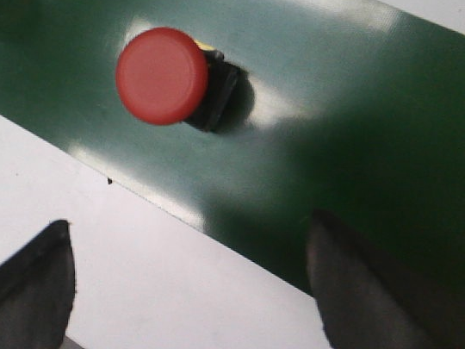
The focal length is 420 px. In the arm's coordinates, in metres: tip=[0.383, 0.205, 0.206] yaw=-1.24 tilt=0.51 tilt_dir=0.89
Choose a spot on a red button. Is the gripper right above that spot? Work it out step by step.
Red button: at (161, 66)
Spot straight below the gripper: (253, 204)
Error right in the picture ≈ -0.024 m
Error up in the picture ≈ 0.061 m
Picture right, in the arm's axes = (cos(yaw), sin(yaw)) = (cos(-1.24), sin(-1.24)) = (0.325, -0.946)
Picture up, in the arm's axes = (-sin(yaw), cos(yaw)) = (0.946, 0.325)
Move = error right * picture right + error up * picture up = -0.024 * (0.325, -0.946) + 0.061 * (0.946, 0.325) = (0.050, 0.043) m
New position = tip + move = (0.383, 0.205) + (0.050, 0.043) = (0.433, 0.248) m
Length of the move = sqrt(0.050^2 + 0.043^2) = 0.066 m
Lined up (within 0.02 m)? 0.066 >= 0.02, so no
